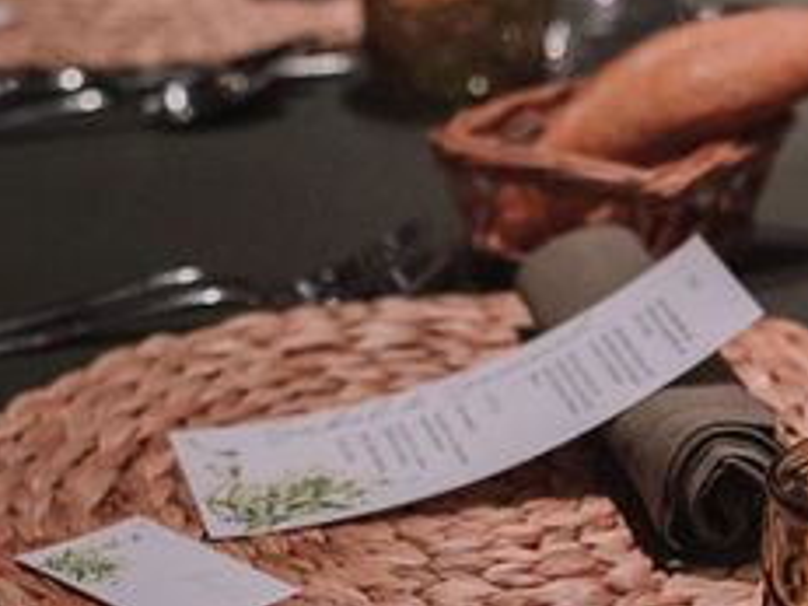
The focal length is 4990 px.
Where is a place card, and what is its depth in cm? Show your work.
Pixel: (470, 408)
Endpoints: (204, 513), (750, 303)
Size in the image = √((750 - 204)² + (513 - 303)²) = 585 px
Actual size ≈ 19.6 cm
Distance = focal length × actual size / size in the image = 4990 × 19.6 / 585 = 167.2 cm
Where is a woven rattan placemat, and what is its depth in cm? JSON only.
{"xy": [383, 576], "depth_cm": 159.2}
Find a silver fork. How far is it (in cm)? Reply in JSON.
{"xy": [183, 303], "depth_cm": 181.5}
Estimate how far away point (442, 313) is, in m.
1.788
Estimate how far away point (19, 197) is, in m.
1.953
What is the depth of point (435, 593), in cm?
157.6
